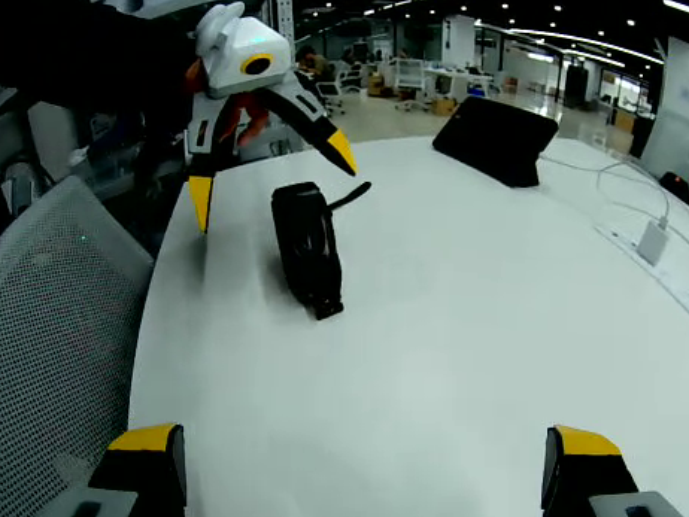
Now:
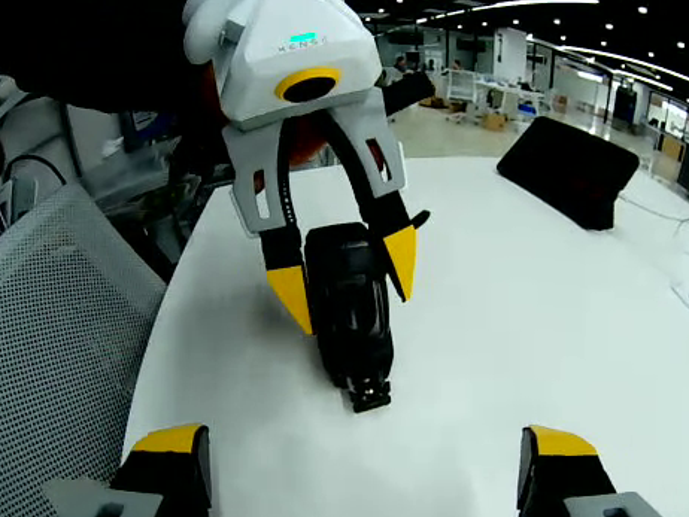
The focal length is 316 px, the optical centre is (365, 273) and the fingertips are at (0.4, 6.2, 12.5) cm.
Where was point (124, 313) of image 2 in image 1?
[120, 288]
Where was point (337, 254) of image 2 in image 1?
[295, 198]
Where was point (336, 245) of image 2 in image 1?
[293, 193]
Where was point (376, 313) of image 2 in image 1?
[325, 240]
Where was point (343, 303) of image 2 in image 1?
[302, 232]
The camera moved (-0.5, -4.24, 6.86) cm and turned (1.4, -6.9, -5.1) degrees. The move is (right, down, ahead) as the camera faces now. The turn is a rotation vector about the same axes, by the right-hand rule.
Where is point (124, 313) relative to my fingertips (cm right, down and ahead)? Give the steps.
Same point in image 1: (120, 288)
Lens distortion: too large to triangulate
Depth ≈ 24.2 cm
Right of the camera ≈ -23.6 cm
Down from the camera ≈ 3.9 cm
From the fingertips = (right, down, depth) - fingertips = (-23.6, 3.9, 24.2) - (0.4, 6.2, 12.5) = (-24.0, -2.3, 11.7) cm
Would the fingertips close on that exact spot? no
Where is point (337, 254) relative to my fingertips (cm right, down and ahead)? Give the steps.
Same point in image 1: (295, 198)
Lens distortion: small
Without the rotation = (295, 198) rotated by (-1.4, 6.9, 5.1) degrees = (341, 203)
Shift in y = 203 - 254 = -51 px
Pixels from centre = 203 - 273 = -70 px
Depth = (focal length · move down - pixels from centre · move ahead) / shift = (316 · (-4.24) - (-70) · 6.86) / (-51) = (-1339.84 - (-480.2)) / (-51) = -859.64 / (-51) = 16.9 cm
Right of the camera = (x - centre x) · depth / focal length = (337 - 365) · 16.9 / 316 = -1.5 cm
Down from the camera = (y - centre y) · depth / focal length = (254 - 273) · 16.9 / 316 = -1.0 cm
From the fingertips = (right, down, depth) - fingertips = (-1.5, -1.0, 16.9) - (0.4, 6.2, 12.5) = (-1.9, -7.2, 4.4) cm
Would the fingertips close on that exact spot? no
